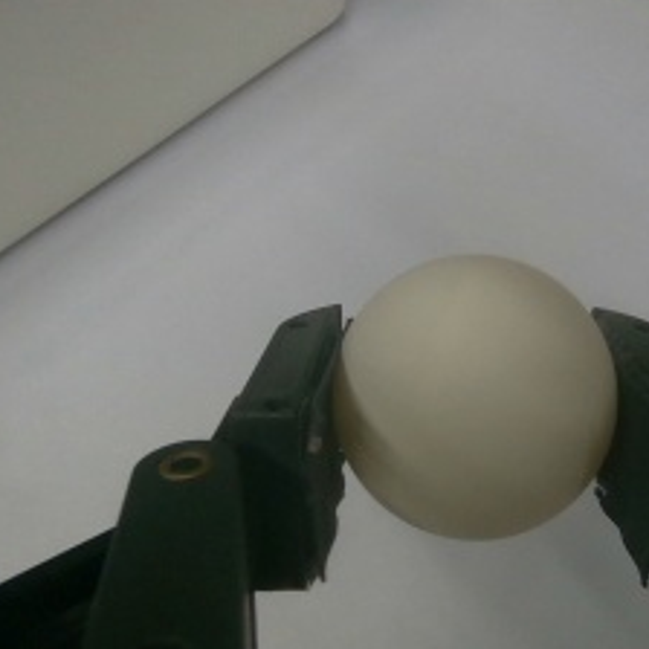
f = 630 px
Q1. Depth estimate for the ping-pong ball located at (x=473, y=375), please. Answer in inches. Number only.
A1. 3.2

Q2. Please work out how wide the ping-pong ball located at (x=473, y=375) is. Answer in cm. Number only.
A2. 3.9

